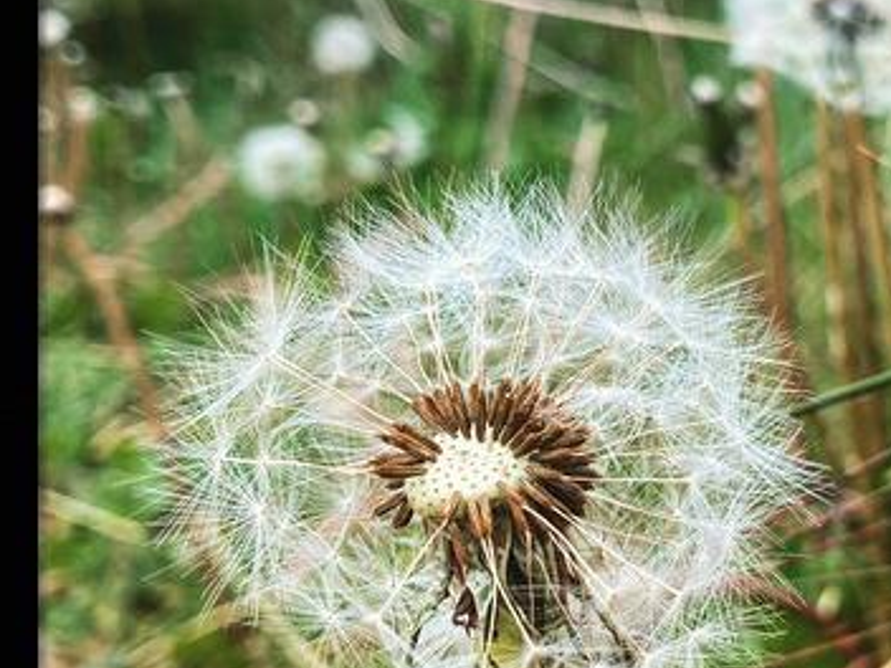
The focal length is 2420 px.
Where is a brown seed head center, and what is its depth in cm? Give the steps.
Location: (489, 469)
Edges: (370, 459), (591, 489)
Size in pixels = √((591 − 370)² + (489 − 459)²) = 223 px
True size ≈ 1.5 cm
Distance from the camera = focal length × true size / size in pixels = 2420 × 1.5 / 223 = 16.3 cm
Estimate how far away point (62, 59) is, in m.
0.22
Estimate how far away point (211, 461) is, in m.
0.19
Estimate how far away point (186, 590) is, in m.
0.22
